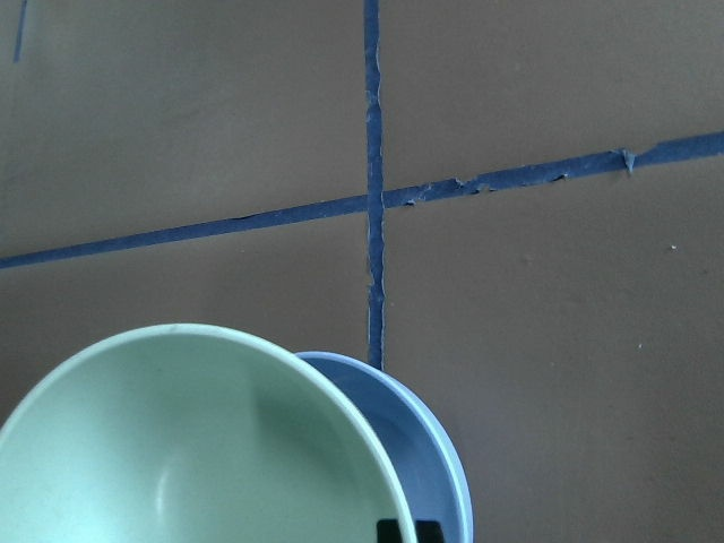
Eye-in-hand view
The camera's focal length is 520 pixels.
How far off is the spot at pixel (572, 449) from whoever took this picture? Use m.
0.230 m
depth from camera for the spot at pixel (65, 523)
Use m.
0.175 m
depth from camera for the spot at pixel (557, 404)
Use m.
0.237 m
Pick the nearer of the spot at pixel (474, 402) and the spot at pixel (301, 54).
The spot at pixel (474, 402)
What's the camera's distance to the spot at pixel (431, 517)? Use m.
0.223 m
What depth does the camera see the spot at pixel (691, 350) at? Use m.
0.215 m
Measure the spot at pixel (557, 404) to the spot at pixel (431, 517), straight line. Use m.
0.075 m
